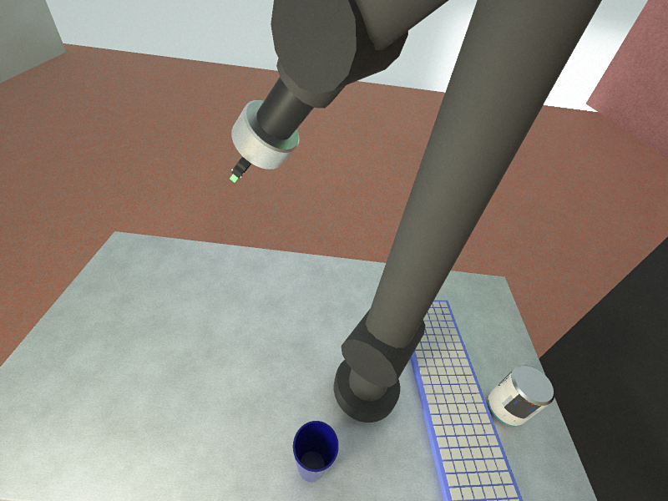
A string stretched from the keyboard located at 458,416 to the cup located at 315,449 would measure 10.9 inches.
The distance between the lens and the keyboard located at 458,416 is 24.8 inches.
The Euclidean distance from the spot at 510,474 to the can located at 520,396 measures 5.2 inches.
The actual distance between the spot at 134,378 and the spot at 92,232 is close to 66.7 inches.
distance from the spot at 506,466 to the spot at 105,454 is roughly 26.5 inches
